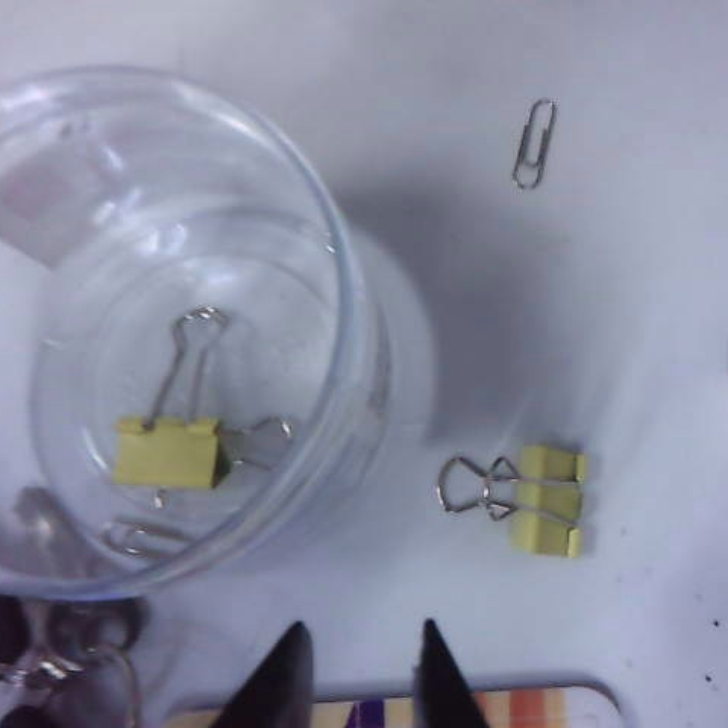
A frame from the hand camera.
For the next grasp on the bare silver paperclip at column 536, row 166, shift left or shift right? Right.
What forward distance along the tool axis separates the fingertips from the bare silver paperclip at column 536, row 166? About 13.7 centimetres.
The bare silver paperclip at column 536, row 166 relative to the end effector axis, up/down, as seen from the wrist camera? Up by 2.6 centimetres.
